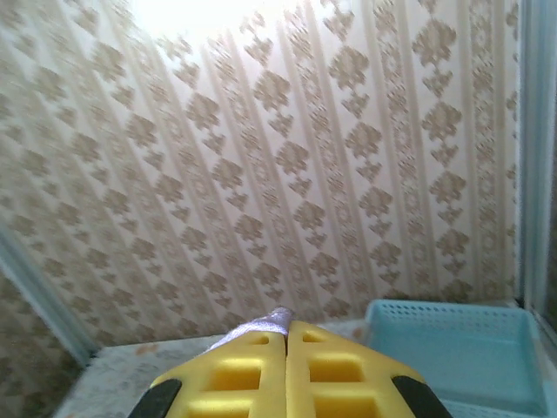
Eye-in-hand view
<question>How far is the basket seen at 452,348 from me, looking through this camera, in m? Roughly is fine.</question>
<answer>0.68 meters.</answer>
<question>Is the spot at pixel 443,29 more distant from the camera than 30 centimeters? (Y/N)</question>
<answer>Y.</answer>
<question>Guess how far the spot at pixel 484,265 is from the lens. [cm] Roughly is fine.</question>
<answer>74 centimeters.</answer>
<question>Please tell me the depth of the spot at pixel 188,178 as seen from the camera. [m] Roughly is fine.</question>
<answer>0.73 meters.</answer>
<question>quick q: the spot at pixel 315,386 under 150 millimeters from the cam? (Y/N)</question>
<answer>Y.</answer>
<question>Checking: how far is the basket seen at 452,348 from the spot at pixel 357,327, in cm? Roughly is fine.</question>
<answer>21 centimeters.</answer>
